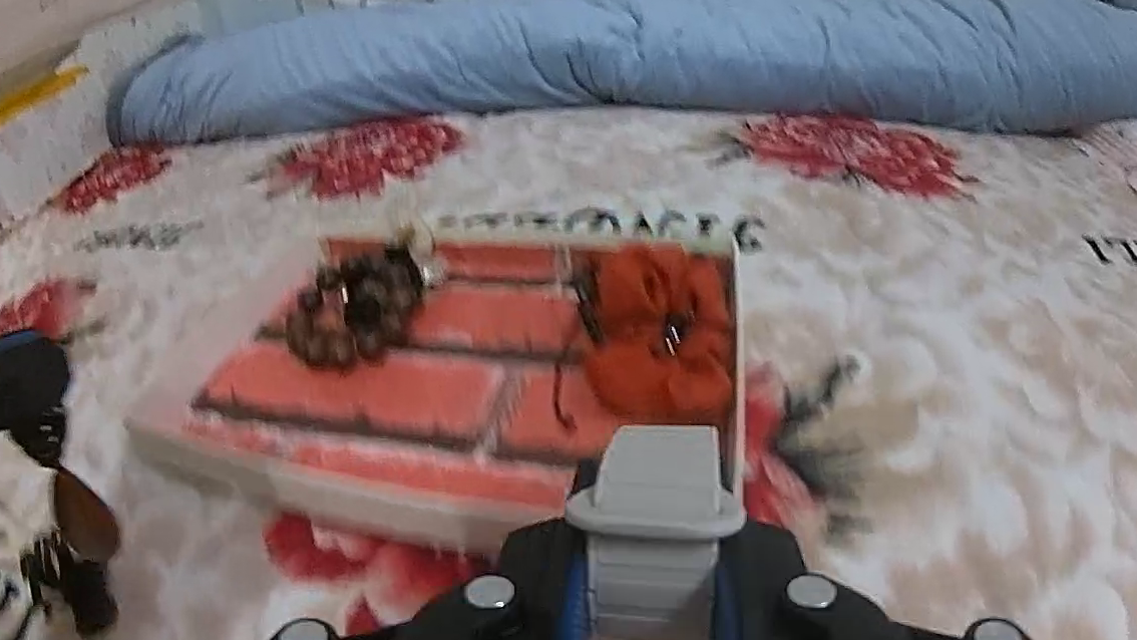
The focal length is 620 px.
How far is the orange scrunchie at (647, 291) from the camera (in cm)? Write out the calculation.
Physical span ≈ 6.8 cm
Edge pixels: (603, 333), (731, 335)
Apparent span = √((731 − 603)² + (335 − 333)²) = 128 px
Depth = focal length × physical span / apparent span = 620 × 6.8 / 128 = 32.9 cm
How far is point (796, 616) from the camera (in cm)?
7.6
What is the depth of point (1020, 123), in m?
0.712
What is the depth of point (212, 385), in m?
0.323
